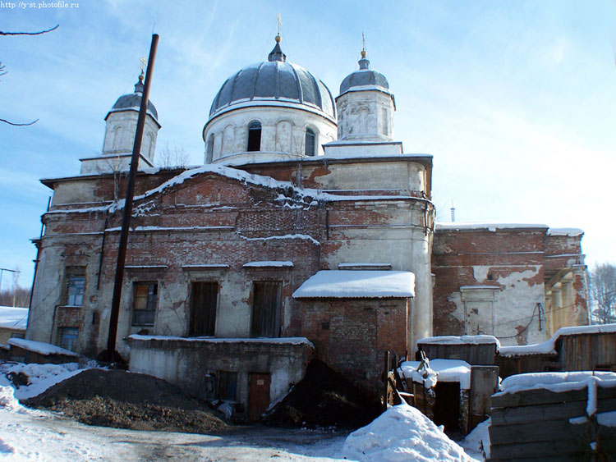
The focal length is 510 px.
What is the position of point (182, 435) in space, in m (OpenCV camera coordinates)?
(-2.18, 3.56, 8.88)

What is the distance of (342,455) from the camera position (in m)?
7.11

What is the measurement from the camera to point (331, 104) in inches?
929

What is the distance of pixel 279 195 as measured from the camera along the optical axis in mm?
16094

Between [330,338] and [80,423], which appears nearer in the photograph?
[80,423]

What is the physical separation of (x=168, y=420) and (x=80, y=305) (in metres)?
8.90

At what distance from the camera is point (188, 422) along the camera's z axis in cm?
1003

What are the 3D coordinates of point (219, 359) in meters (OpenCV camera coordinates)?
(-2.34, 3.42, 13.53)

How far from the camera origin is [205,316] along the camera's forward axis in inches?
627

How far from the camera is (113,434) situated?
27.0 ft

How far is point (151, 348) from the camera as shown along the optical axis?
47.3 ft

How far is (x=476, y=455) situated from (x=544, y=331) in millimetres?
10627

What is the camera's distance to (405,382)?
1080 centimetres

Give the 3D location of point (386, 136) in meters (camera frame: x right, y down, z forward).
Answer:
(2.93, -3.53, 19.06)

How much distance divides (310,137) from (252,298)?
29.4 ft

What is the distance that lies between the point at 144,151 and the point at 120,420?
14549 millimetres

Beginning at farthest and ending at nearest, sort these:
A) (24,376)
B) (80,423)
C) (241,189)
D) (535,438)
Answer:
(241,189) → (24,376) → (80,423) → (535,438)

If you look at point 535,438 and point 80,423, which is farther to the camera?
point 80,423

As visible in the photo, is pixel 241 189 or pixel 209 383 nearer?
pixel 209 383

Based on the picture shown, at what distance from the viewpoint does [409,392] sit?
34.6 feet

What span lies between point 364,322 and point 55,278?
11.2m

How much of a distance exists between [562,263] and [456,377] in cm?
1089

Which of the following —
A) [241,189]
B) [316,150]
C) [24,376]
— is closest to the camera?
[24,376]
